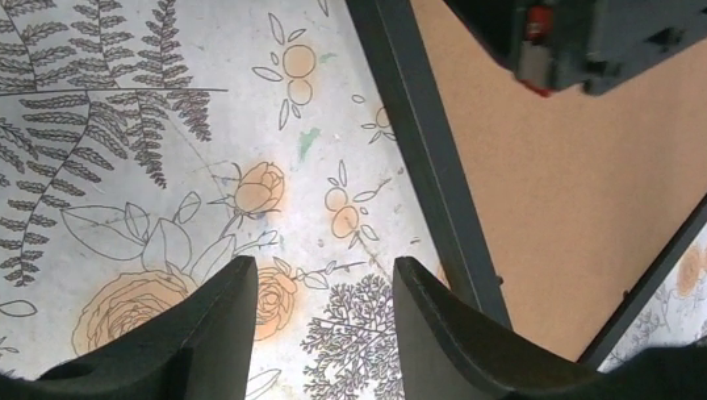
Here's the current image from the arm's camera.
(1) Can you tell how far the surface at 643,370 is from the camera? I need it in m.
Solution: Depth: 0.04 m.
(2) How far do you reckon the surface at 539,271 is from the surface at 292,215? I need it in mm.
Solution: Around 145 mm.
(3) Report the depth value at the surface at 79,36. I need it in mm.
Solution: Estimated at 143 mm.
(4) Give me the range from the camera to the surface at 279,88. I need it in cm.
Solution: 18 cm or so.
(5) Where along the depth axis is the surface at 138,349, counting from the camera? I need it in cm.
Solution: Depth: 8 cm.
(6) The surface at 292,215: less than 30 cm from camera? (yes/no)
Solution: Yes
